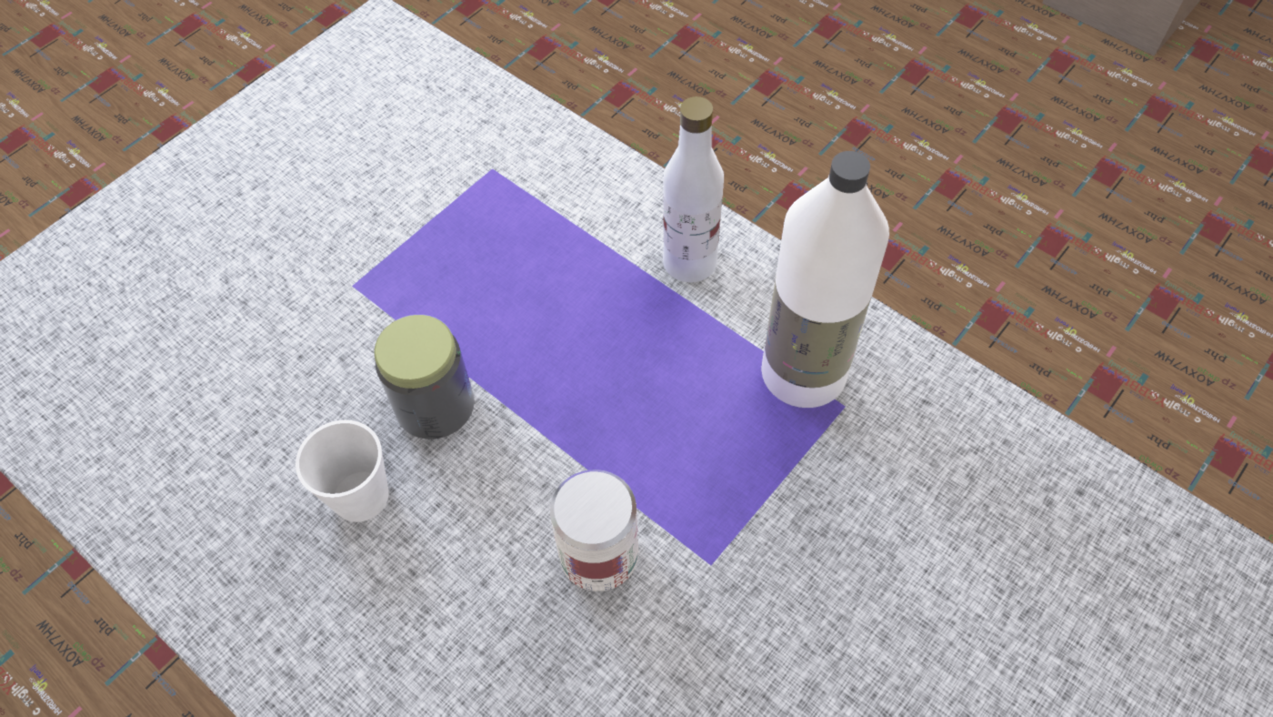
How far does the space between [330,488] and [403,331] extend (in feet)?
0.555

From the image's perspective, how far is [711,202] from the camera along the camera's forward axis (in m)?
1.047

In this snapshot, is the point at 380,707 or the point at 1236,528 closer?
the point at 380,707

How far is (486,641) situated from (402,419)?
0.758ft

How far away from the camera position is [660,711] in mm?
914

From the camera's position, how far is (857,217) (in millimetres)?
847

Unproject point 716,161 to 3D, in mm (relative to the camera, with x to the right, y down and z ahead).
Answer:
(77, -191, 1027)

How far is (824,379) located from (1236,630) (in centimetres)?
42.4

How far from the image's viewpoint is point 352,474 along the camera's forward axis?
3.391 feet

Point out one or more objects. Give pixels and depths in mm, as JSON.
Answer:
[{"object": "jar", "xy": [424, 376], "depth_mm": 962}, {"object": "bottle", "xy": [824, 285], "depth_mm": 890}]

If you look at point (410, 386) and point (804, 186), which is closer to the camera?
point (410, 386)

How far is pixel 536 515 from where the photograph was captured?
101.2 centimetres

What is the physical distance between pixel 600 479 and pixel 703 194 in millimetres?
307

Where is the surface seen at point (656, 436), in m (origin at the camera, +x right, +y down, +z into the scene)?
(0.020, 0.077, 1.054)

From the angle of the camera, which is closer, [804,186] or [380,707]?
[380,707]

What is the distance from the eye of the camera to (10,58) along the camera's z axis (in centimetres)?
247.1

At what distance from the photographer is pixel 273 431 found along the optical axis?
3.493 ft

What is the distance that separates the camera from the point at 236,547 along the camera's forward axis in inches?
39.38
